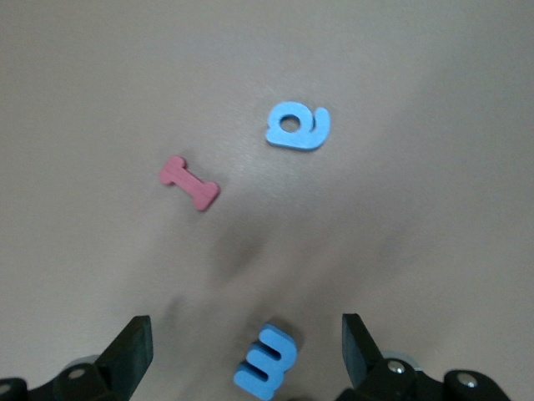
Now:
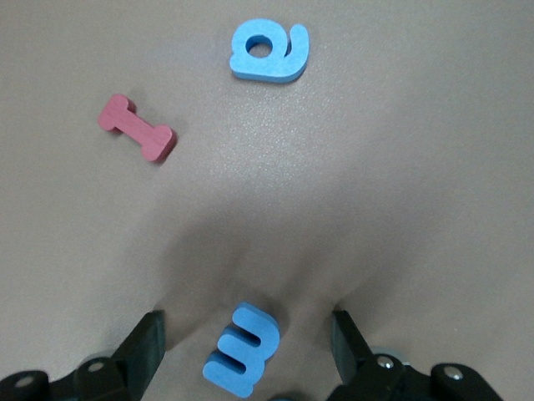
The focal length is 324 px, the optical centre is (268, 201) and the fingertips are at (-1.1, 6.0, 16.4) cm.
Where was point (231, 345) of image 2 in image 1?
[257, 358]
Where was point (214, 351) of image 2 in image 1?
[242, 362]
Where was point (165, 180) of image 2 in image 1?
[208, 223]
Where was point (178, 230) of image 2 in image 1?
[217, 264]
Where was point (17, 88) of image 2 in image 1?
[93, 147]
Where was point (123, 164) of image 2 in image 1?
[175, 210]
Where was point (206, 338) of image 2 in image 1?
[236, 352]
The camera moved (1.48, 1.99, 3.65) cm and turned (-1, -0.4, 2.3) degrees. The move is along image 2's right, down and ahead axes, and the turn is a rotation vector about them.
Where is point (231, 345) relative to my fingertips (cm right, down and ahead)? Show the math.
In image 1: (257, 358)
Lens distortion: small
Without the rotation = (257, 358) rotated by (1, 0.4, -2.3) degrees = (265, 351)
Shift in x = 265 - 231 = 34 px
Pixels from centre = 265 - 268 = -3 px
Depth = (focal length * move right - pixels from centre * move ahead) / shift = (324 * 1.48 - (-3) * 3.65) / 34 = (479.52 - (-10.95)) / 34 = 490.47 / 34 = 14.4 cm
Right of the camera = (x - centre x) * depth / focal length = (231 - 268) * 14.4 / 324 = -1.6 cm
Down from the camera = (y - centre y) * depth / focal length = (345 - 201) * 14.4 / 324 = 6.4 cm
From the fingertips = (right, down, depth) - fingertips = (-1.6, 6.4, 14.4) - (-1.1, 6.0, 16.4) = (-0.5, 0.4, -2.0) cm
Between the fingers? yes
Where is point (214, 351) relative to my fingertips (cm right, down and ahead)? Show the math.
In image 1: (242, 362)
Lens distortion: small
Without the rotation = (242, 362) rotated by (1, 0.4, -2.3) degrees = (251, 356)
Shift in x = 251 - 214 = 37 px
Pixels from centre = 251 - 268 = -17 px
Depth = (focal length * move right - pixels from centre * move ahead) / shift = (324 * 1.48 - (-17) * 3.65) / 37 = (479.52 - (-62.05)) / 37 = 541.57 / 37 = 14.6 cm
Right of the camera = (x - centre x) * depth / focal length = (214 - 268) * 14.6 / 324 = -2.4 cm
Down from the camera = (y - centre y) * depth / focal length = (351 - 201) * 14.6 / 324 = 6.8 cm
From the fingertips = (right, down, depth) - fingertips = (-2.4, 6.8, 14.6) - (-1.1, 6.0, 16.4) = (-1.3, 0.8, -1.8) cm
Between the fingers? yes
